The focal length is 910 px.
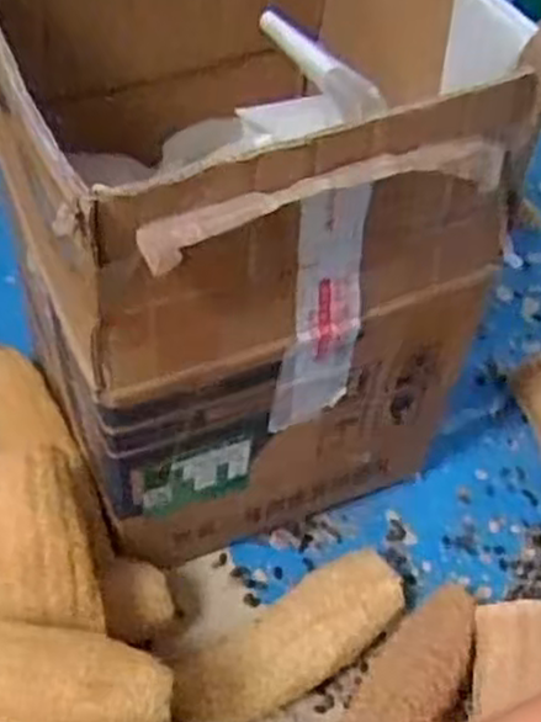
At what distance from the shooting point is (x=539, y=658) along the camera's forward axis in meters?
0.715

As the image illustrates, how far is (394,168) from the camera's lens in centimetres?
51.4

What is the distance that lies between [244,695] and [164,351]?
0.994 feet

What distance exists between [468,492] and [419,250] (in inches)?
13.66

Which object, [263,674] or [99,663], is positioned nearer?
[99,663]

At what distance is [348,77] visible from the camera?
0.636m

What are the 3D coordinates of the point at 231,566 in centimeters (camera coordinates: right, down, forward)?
(-3.7, 18.3, 80.6)

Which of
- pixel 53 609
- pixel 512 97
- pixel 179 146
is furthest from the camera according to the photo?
pixel 179 146

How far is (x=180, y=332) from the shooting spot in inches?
21.92

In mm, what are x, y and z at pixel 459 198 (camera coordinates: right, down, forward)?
(114, -100, 587)

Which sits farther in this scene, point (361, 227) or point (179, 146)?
point (179, 146)

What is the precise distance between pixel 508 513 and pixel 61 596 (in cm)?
43.9

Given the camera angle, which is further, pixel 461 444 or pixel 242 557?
pixel 461 444

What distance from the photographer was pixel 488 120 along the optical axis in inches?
21.65

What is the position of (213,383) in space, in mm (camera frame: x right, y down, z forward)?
(-39, 16, 603)

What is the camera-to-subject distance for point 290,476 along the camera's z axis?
76.8 centimetres

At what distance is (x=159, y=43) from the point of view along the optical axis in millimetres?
814

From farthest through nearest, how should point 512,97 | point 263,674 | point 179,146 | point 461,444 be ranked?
point 461,444, point 179,146, point 263,674, point 512,97

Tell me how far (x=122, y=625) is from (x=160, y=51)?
0.503m

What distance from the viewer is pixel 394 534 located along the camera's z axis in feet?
2.766

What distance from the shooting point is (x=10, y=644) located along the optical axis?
1.785ft

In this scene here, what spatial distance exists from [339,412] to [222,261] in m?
0.217

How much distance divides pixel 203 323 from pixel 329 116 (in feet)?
0.993
